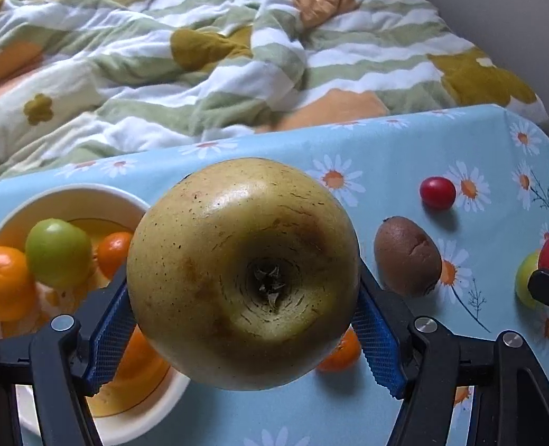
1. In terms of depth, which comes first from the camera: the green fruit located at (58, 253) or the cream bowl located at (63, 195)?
The green fruit
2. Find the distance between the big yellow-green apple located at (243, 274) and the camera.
~7.2 cm
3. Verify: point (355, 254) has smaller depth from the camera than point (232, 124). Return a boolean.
True
